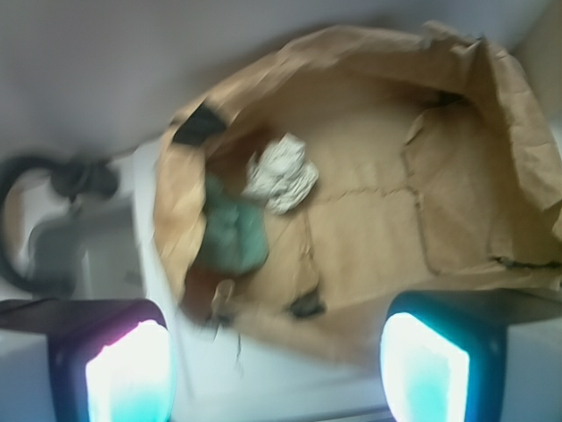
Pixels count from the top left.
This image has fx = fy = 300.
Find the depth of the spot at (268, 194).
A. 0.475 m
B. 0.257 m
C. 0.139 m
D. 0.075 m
B
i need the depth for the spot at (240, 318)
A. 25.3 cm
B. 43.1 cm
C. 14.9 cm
C
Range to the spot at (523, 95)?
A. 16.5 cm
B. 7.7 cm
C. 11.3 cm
A
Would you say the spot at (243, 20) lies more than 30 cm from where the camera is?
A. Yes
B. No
B
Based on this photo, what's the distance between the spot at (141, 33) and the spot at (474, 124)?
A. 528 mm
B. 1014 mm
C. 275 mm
C
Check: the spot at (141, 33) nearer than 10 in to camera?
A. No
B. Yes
B
